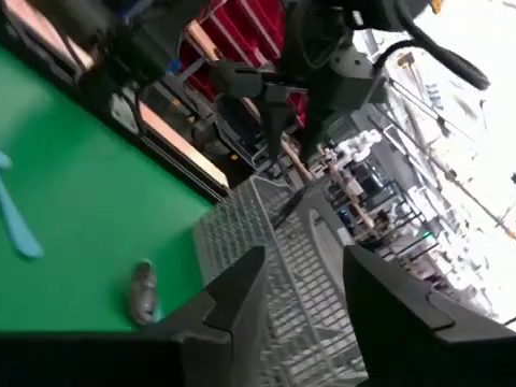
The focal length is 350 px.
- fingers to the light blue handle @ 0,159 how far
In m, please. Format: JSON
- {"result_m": 0.342}
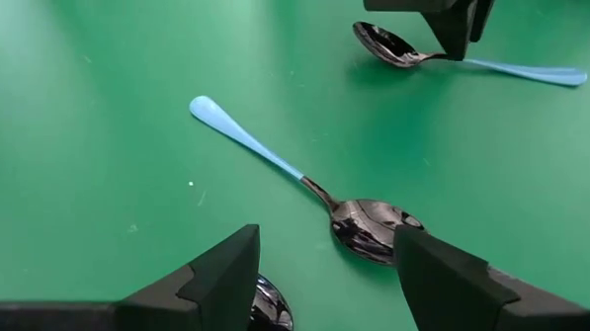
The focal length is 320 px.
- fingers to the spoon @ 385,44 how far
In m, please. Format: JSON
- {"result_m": 0.206}
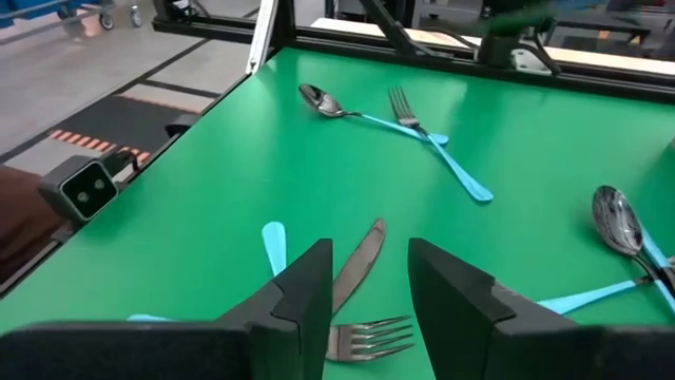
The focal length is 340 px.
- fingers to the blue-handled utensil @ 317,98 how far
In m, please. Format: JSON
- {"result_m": 0.354}
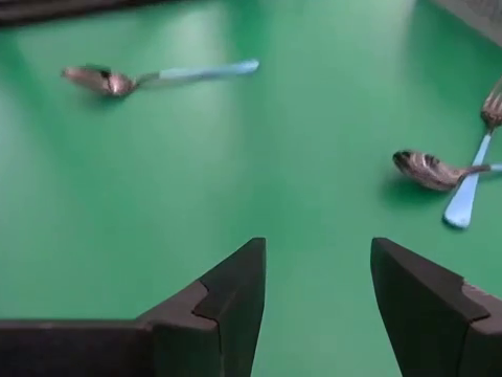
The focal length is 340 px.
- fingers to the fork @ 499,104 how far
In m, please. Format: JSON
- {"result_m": 0.330}
